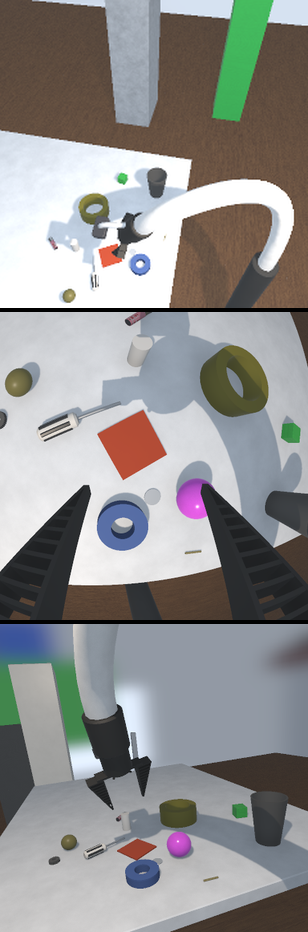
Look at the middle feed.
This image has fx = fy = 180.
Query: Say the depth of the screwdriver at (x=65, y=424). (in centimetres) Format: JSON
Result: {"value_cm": 19.8}
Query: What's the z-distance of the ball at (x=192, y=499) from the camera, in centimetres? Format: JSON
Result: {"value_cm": 21.9}
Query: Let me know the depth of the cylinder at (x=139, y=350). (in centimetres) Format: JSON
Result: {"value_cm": 18.8}
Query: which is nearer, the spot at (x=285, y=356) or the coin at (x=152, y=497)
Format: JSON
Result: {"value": "coin at (x=152, y=497)"}
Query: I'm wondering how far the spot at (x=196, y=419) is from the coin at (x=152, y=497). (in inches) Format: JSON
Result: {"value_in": 5.2}
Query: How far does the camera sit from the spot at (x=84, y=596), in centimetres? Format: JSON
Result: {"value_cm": 109.6}
